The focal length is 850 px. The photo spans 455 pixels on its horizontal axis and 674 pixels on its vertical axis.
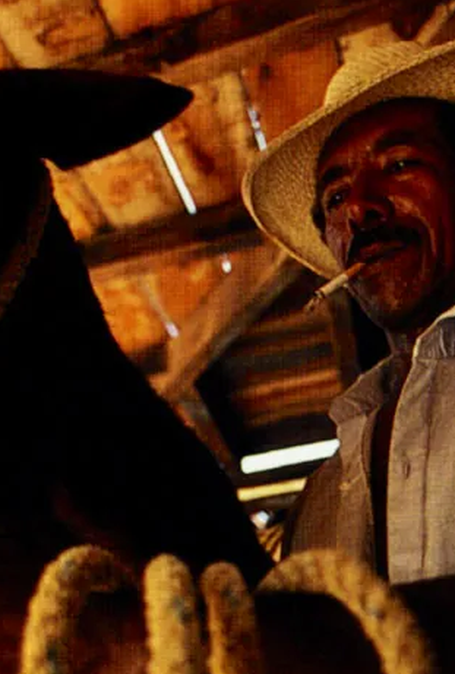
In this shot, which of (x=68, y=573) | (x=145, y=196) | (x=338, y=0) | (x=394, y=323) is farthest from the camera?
(x=145, y=196)

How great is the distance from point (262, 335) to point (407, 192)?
64.4 inches

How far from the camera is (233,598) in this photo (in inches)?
21.0

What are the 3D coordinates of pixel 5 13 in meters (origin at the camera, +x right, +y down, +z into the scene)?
(-0.50, -0.72, 1.96)

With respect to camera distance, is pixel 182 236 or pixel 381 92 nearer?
pixel 381 92

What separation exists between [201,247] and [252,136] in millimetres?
344

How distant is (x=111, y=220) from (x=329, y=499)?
4.50 feet

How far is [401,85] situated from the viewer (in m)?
1.62

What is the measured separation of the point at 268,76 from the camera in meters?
2.19

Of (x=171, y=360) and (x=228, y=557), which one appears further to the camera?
(x=171, y=360)

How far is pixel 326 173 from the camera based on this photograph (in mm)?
1679

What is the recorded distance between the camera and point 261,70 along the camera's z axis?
2.18 metres

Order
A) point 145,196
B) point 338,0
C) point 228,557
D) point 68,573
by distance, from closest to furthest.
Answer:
1. point 68,573
2. point 228,557
3. point 338,0
4. point 145,196

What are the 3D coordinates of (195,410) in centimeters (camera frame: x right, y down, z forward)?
(-11, 26, 299)

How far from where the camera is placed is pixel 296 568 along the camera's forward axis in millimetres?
568

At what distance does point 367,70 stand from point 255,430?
201 cm

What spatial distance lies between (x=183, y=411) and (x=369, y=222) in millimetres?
1620

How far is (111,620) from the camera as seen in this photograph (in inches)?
23.1

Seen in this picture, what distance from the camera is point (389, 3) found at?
1922 mm

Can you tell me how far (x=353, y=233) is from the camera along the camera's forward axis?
154cm

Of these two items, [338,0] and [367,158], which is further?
[338,0]

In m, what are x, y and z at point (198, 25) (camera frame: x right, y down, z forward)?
(-0.07, -0.69, 1.97)

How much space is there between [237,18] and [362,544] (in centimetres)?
127
